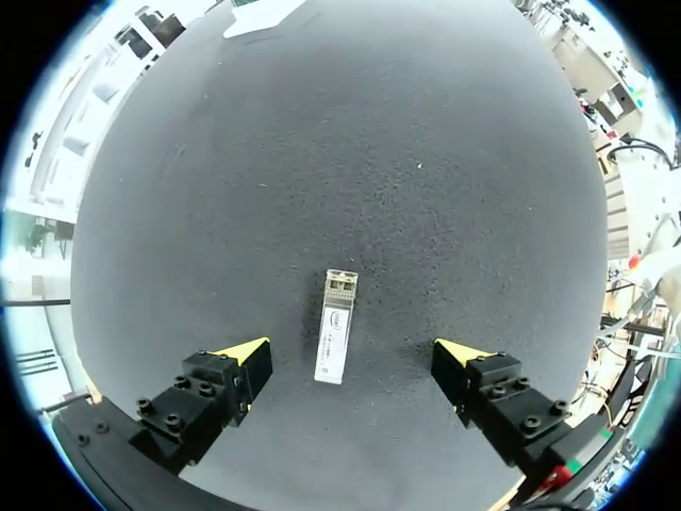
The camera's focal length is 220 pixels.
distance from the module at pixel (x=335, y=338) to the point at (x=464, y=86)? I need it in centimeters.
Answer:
19.3
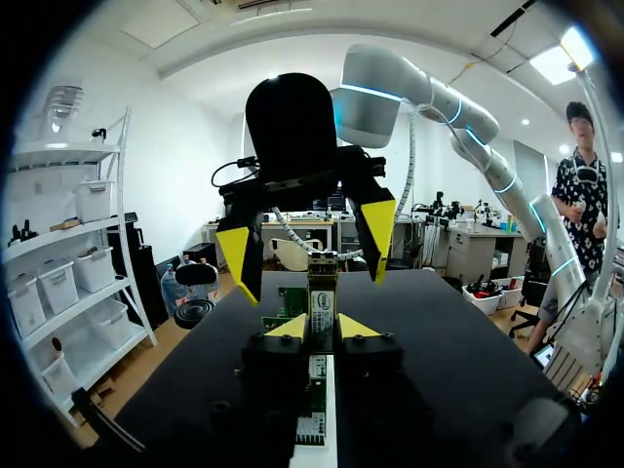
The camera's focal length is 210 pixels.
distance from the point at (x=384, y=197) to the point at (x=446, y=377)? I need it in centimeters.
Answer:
30.9
